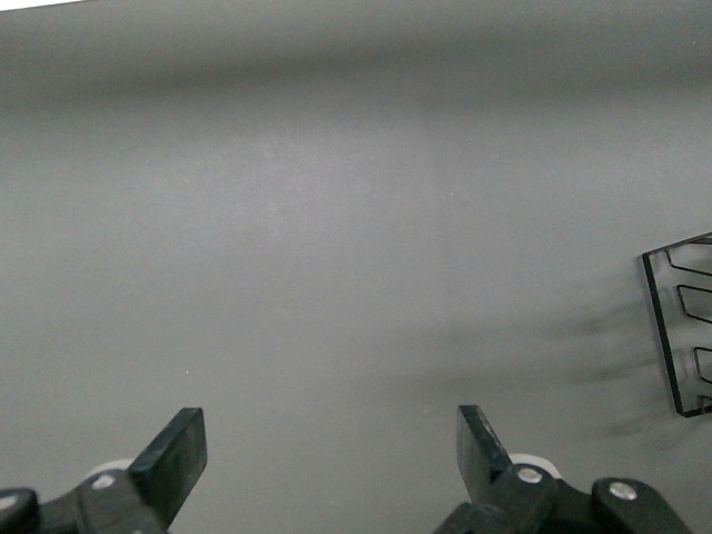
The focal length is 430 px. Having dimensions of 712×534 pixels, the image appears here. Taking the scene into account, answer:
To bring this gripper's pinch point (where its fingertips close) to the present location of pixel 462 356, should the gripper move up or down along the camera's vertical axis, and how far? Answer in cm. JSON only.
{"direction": "down", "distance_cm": 5.1}

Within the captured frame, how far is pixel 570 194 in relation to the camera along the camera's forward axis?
555 mm

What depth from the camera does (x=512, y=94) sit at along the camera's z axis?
547 millimetres

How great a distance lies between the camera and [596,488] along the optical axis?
9.7cm

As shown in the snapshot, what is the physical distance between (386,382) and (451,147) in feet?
1.050

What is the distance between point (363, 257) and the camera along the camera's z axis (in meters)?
0.568

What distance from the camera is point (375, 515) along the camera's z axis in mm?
593

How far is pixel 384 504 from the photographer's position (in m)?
0.592

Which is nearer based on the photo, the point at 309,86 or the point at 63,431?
the point at 309,86

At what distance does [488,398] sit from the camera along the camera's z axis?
1.893 feet

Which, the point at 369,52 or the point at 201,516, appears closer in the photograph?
the point at 369,52

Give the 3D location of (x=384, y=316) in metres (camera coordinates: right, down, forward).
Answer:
(0.033, 0.059, 0.573)

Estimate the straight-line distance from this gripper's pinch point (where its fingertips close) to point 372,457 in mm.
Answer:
466

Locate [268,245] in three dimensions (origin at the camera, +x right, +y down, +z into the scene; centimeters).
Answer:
(-12.0, -3.5, 57.0)

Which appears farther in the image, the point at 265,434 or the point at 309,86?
the point at 265,434

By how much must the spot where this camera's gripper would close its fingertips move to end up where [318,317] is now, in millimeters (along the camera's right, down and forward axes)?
(-44, -1, 411)

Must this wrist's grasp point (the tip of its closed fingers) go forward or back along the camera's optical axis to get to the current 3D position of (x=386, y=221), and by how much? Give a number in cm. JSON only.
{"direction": "forward", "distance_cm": 39.9}

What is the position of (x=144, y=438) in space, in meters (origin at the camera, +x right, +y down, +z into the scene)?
(-0.299, 0.232, 0.594)

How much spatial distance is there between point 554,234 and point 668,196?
0.501ft

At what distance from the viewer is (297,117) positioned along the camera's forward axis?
0.556m

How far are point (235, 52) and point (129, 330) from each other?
15.56 inches

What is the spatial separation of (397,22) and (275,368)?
1.567ft

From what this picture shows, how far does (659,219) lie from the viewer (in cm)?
55.4

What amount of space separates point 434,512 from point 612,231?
0.446 meters

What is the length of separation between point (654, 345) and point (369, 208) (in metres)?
0.418
